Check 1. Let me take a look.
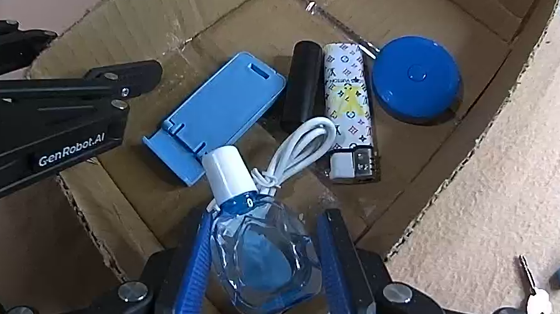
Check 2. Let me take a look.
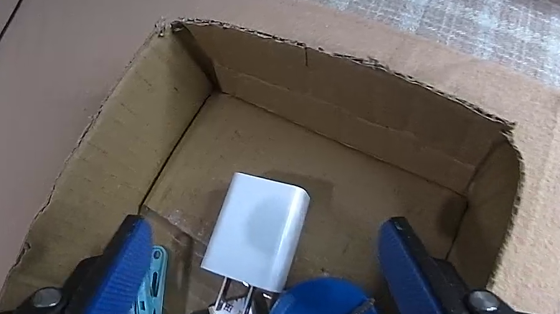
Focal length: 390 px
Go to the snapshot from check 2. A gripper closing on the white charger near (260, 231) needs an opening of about 1.4 in.
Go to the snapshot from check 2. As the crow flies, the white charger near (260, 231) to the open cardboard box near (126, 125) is 3.2 in.
